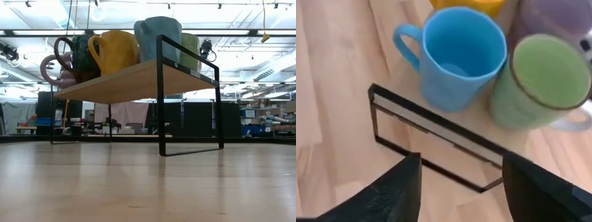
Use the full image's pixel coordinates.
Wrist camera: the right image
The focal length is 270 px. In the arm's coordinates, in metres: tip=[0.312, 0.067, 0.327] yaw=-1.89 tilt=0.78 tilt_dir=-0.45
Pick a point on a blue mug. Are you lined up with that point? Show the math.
Blue mug: at (454, 45)
Going straight down, the gripper lands at: (417, 213)
Gap right in the image ≈ 0.025 m
Gap up in the image ≈ 0.175 m
Image right, in the arm's axes = (cos(yaw), sin(yaw)) = (cos(-1.89), sin(-1.89)) = (-0.314, -0.949)
Image up, in the arm's axes = (-sin(yaw), cos(yaw)) = (0.949, -0.314)
Move = gap right · image right + gap up · image up = 0.025 · (-0.314, -0.949) + 0.175 · (0.949, -0.314) = (0.158, -0.079) m
New position = tip + move = (0.312, 0.067) + (0.158, -0.079) = (0.470, -0.012) m
Distance to move = √(0.158² + (-0.079)²) = 0.177 m
Lined up (within 0.02 m)? 0.177 ≥ 0.02, so no
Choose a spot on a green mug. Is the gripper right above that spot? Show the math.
Green mug: at (543, 78)
Going straight down, the gripper lands at: (417, 213)
Gap right in the image ≈ 0.126 m
Gap up in the image ≈ 0.134 m
Image right, in the arm's axes = (cos(yaw), sin(yaw)) = (cos(-1.89), sin(-1.89)) = (-0.314, -0.949)
Image up, in the arm's axes = (-sin(yaw), cos(yaw)) = (0.949, -0.314)
Move = gap right · image right + gap up · image up = 0.126 · (-0.314, -0.949) + 0.134 · (0.949, -0.314) = (0.088, -0.162) m
New position = tip + move = (0.312, 0.067) + (0.088, -0.162) = (0.400, -0.095) m
Distance to move = √(0.088² + (-0.162)²) = 0.184 m
Lined up (within 0.02 m)? 0.184 ≥ 0.02, so no
